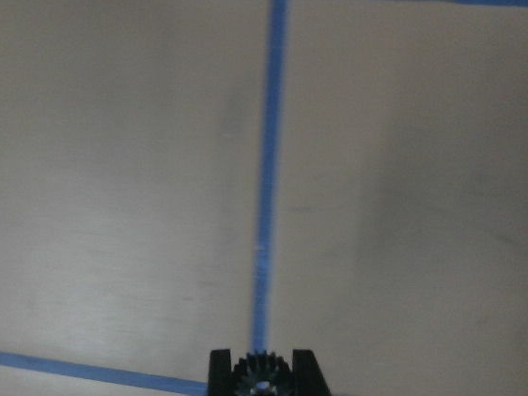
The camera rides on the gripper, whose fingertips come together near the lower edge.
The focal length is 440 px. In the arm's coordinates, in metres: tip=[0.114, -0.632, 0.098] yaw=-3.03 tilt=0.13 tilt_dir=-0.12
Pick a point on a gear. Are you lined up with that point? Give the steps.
Gear: pixel (261, 374)
Where the gripper would land: (261, 378)
Offset right in the image ≈ 0.001 m
Offset up in the image ≈ 0.005 m
Image right, in the arm's axes = (cos(yaw), sin(yaw)) = (cos(-3.03), sin(-3.03)) = (-0.994, -0.111)
Image up, in the arm's axes = (-sin(yaw), cos(yaw)) = (0.111, -0.994)
Move = offset right × image right + offset up × image up = 0.001 × (-0.994, -0.111) + 0.005 × (0.111, -0.994) = (0.000, -0.005) m
Target = tip + move = (0.114, -0.632) + (0.000, -0.005) = (0.114, -0.637) m
Distance to move = √(0.000² + (-0.005)²) = 0.005 m
Lined up (within 0.02 m)? 0.005 < 0.02, so yes
